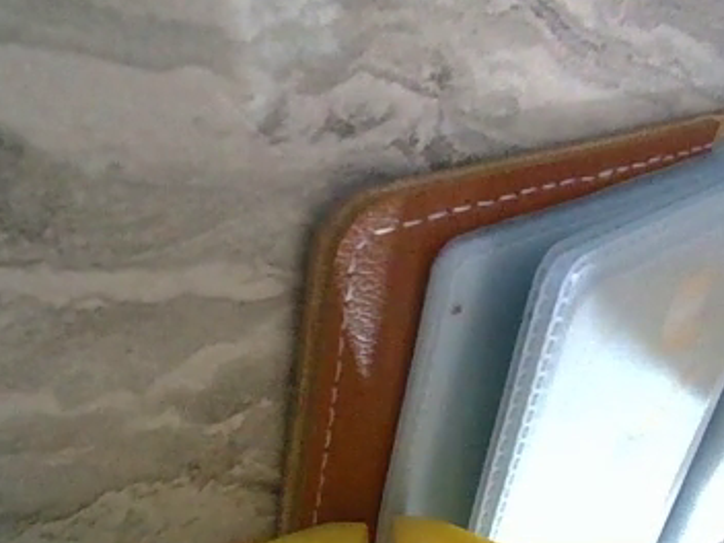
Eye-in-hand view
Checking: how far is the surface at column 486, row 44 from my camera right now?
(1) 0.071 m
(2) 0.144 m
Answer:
(1) 0.071 m
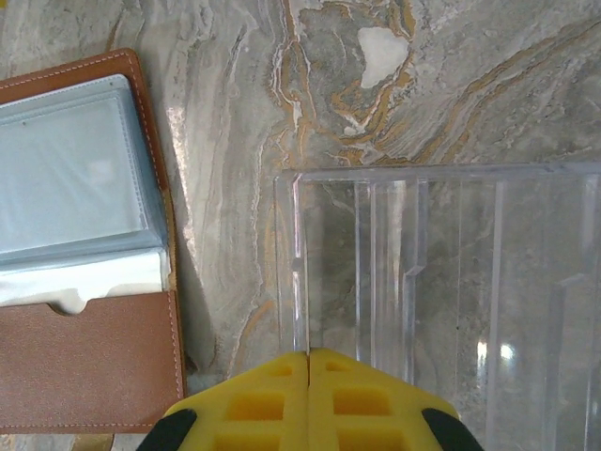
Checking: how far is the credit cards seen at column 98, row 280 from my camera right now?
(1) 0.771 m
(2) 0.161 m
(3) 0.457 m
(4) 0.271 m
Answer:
(2) 0.161 m
